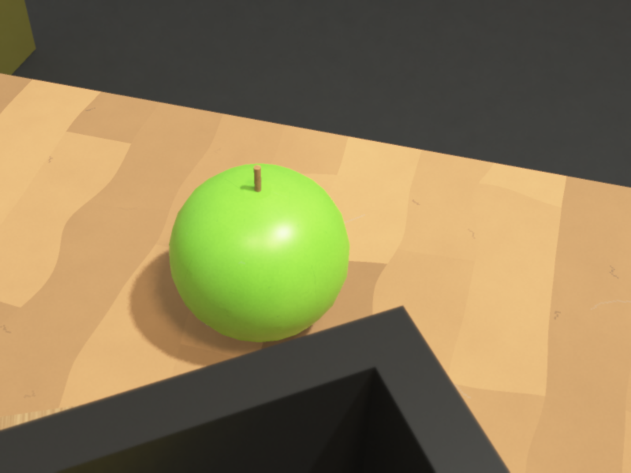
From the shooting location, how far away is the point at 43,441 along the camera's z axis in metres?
0.157

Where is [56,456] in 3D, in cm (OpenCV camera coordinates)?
(-4.7, 4.0, 15.5)

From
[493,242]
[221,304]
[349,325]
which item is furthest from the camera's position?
[493,242]

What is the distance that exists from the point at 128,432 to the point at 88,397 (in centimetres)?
15.8

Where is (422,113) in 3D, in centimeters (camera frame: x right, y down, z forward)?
(18.5, -21.2, 148.1)

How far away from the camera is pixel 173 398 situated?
6.47 inches

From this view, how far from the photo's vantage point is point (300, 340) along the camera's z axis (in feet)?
0.575

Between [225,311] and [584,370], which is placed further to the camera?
[584,370]

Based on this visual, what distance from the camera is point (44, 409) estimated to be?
304mm

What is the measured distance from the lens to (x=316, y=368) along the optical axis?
0.558 feet

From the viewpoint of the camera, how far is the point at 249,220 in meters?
0.289

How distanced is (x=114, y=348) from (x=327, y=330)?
0.551 ft

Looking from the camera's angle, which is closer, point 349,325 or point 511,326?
point 349,325

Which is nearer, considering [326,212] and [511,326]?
[326,212]

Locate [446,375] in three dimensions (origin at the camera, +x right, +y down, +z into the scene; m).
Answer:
(0.026, 0.028, 0.170)

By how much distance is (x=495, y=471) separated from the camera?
155 mm

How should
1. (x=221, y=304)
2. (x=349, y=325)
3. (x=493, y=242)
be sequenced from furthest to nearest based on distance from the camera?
(x=493, y=242) → (x=221, y=304) → (x=349, y=325)

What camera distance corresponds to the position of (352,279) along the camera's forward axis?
0.352 metres

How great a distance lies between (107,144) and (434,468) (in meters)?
0.297

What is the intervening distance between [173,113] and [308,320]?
170 mm

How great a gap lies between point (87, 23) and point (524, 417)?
60.42 inches

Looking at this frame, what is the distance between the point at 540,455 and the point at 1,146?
28.0 centimetres

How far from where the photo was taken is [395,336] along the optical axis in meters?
0.176
